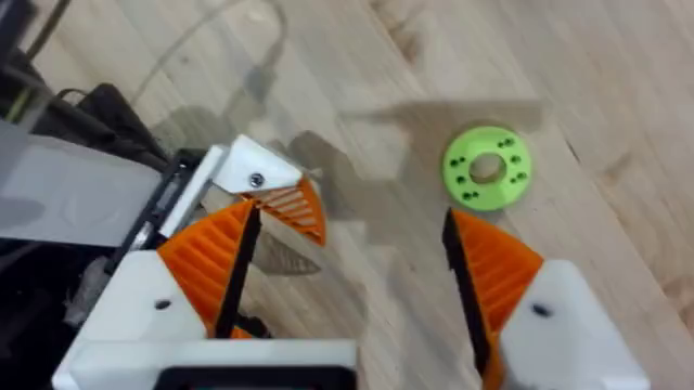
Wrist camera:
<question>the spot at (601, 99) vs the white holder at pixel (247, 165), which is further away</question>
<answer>spot at (601, 99)</answer>
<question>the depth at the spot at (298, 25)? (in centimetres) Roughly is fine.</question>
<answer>42</answer>
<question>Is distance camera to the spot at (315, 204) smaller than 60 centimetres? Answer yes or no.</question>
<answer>yes</answer>
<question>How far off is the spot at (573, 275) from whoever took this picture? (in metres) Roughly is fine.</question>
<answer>0.11</answer>
